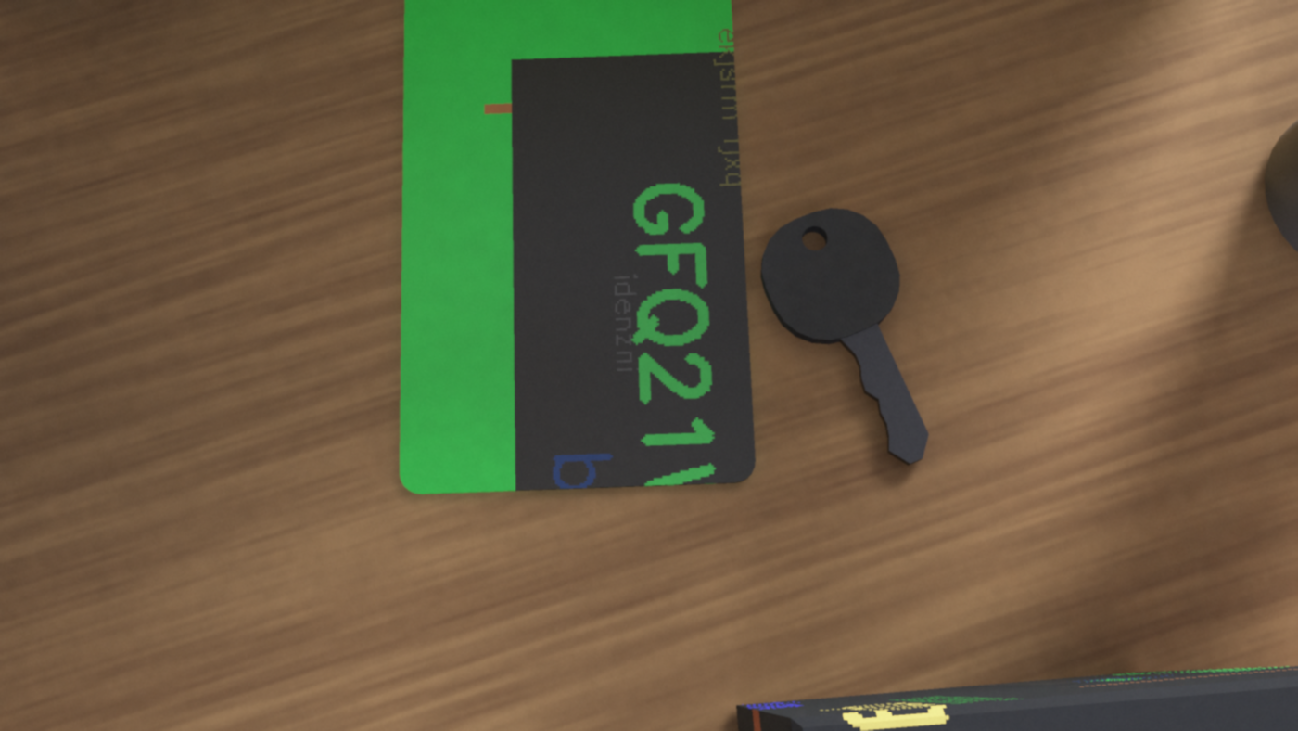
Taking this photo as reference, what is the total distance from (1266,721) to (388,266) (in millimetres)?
145

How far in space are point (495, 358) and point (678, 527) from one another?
0.038 m

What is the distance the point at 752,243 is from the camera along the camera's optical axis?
0.211 metres

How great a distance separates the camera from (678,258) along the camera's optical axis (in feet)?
0.687

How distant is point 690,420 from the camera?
0.203m

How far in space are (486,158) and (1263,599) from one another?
0.447 feet

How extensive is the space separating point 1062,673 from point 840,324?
0.199 ft

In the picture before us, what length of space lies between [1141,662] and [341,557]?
0.119 metres

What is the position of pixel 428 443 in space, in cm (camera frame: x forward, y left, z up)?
(20.3, 3.4, -1.2)

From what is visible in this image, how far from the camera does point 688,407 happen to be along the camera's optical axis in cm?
20.4

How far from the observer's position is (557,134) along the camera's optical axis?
0.704 ft

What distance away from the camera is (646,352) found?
206 mm

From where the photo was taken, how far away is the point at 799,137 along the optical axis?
0.705 ft

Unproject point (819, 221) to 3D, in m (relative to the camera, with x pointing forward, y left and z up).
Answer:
(0.208, -0.027, 0.023)

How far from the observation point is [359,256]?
211mm

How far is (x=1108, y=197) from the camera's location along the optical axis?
0.695 feet

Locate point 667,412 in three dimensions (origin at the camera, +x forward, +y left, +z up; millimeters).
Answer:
(204, -3, -7)

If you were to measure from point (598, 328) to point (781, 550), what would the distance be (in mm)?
44
